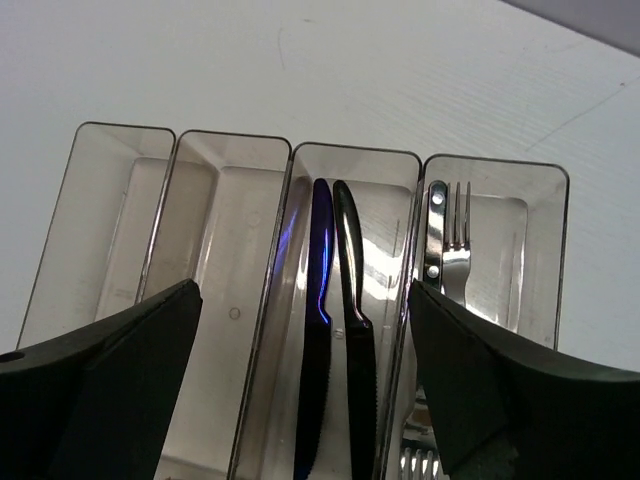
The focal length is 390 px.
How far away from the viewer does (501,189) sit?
25.3 cm

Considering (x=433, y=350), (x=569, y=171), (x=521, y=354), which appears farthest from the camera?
(x=569, y=171)

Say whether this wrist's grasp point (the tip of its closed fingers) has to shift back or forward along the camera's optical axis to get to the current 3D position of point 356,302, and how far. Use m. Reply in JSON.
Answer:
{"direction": "forward", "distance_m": 0.119}

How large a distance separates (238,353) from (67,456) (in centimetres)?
21.2

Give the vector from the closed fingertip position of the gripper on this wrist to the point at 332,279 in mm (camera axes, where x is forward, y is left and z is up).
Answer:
(128, -15, -7)

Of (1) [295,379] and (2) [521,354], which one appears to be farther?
(1) [295,379]

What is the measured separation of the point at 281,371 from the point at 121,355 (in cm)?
19.5

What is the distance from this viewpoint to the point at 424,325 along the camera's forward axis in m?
0.129

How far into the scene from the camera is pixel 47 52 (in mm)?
365

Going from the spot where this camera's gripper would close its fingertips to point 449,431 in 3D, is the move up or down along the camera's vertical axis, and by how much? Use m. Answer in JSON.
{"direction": "down", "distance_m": 0.033}

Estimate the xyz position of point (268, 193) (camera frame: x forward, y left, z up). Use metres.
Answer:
(0.299, 0.040, 0.040)

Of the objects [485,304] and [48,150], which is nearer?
[485,304]

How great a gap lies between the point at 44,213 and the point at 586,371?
392 millimetres

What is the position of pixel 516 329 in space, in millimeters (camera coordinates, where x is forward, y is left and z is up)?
(252, -127, -54)

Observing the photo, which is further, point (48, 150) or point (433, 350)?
point (48, 150)

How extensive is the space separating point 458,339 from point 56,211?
10.62 inches

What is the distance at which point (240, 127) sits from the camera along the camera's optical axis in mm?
316

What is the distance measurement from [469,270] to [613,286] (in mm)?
93

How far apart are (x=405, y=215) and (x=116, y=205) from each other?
0.766 ft

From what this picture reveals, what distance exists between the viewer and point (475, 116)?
0.284 metres

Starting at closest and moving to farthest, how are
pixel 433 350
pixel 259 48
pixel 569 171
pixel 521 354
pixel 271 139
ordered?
pixel 521 354 < pixel 433 350 < pixel 271 139 < pixel 569 171 < pixel 259 48

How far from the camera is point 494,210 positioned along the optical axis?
0.267 metres

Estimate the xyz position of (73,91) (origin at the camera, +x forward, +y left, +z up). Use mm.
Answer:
(352, 224, 140)

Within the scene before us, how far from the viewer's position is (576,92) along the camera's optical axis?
0.275m

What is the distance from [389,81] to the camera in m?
0.301

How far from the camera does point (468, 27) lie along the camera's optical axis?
0.298 meters

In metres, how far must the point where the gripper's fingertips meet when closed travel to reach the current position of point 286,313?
0.138
